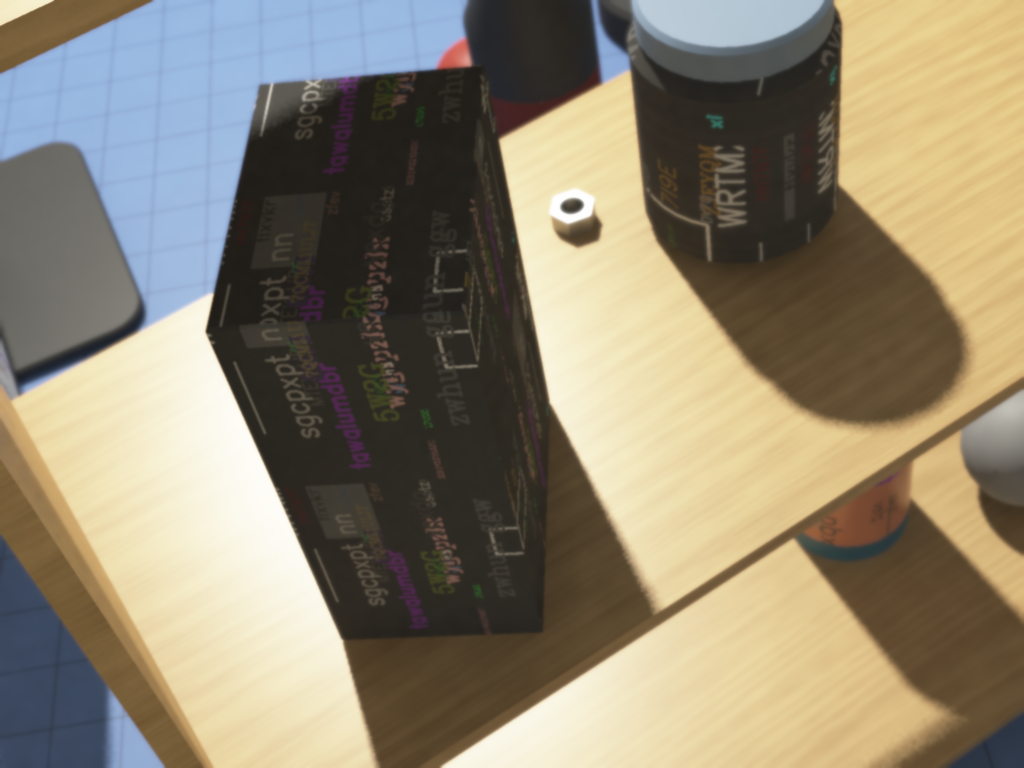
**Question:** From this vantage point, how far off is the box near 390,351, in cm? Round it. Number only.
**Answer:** 39

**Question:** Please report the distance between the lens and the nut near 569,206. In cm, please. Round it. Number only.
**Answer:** 62

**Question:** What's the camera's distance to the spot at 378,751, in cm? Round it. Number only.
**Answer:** 48

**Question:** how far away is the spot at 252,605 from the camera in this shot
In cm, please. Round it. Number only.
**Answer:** 52

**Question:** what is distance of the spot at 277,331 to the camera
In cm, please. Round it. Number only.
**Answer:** 39

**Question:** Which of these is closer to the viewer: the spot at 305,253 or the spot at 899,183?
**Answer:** spot at 305,253

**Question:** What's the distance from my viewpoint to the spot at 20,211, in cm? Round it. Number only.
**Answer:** 112

